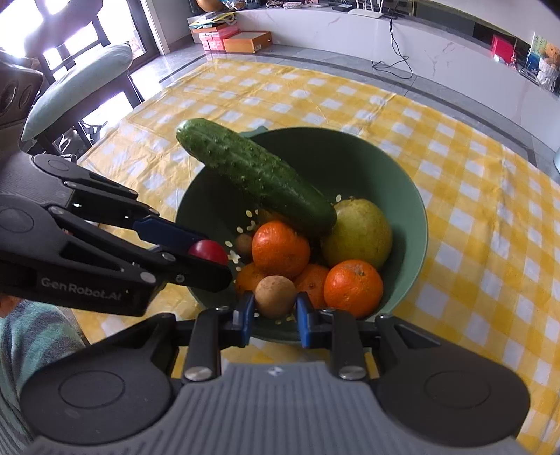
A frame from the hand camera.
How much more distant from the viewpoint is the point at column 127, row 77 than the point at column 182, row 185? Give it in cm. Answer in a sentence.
The gap is 33.0 cm.
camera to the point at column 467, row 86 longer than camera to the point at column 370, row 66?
no
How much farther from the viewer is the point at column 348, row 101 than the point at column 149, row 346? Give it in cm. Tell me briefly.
32.6 cm farther.
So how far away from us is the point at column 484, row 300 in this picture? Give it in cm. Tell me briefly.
20.3 cm or so.
